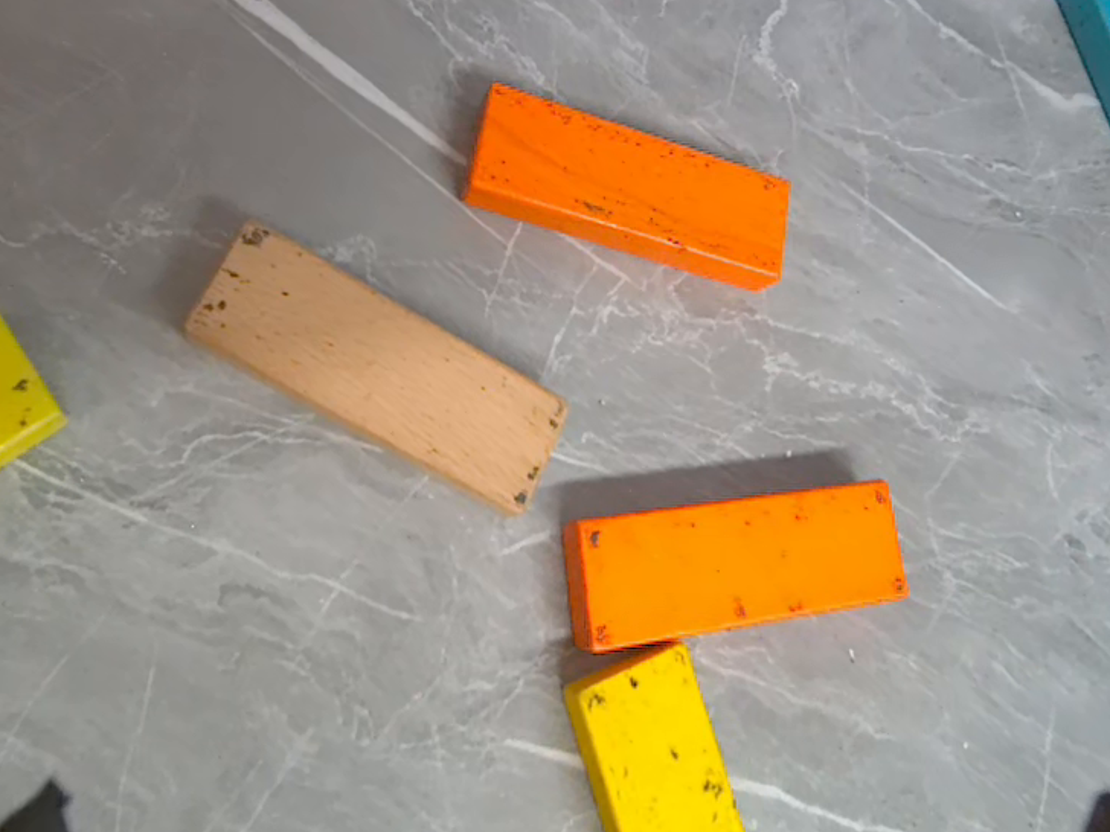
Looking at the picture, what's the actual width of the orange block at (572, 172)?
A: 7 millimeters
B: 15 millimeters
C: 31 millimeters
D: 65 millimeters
C: 31 millimeters
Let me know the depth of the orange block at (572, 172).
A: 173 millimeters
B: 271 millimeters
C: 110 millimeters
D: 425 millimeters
B: 271 millimeters
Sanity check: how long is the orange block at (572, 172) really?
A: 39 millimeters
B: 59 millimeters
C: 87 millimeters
C: 87 millimeters
